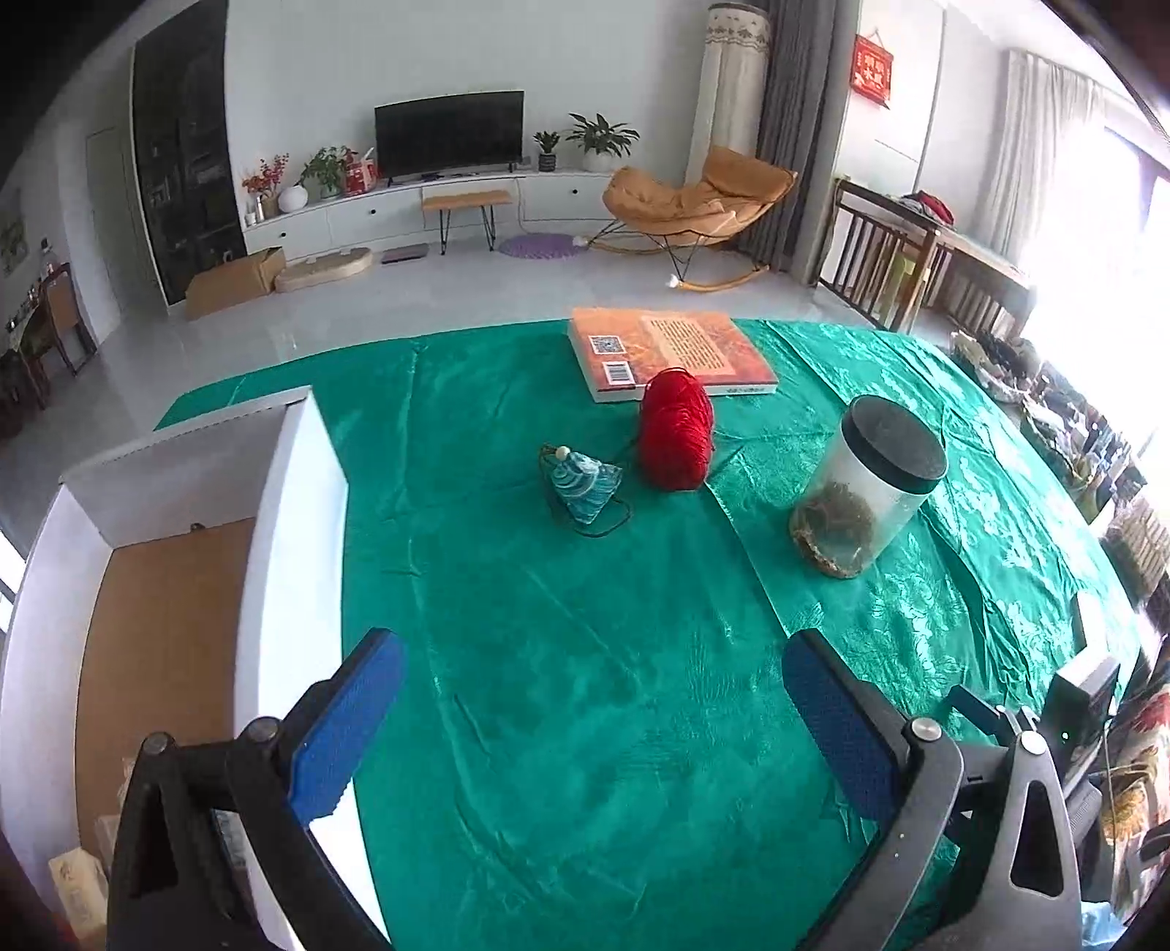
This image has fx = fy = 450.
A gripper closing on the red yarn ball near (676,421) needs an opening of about 5.8 cm.
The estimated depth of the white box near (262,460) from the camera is 26.7 cm.
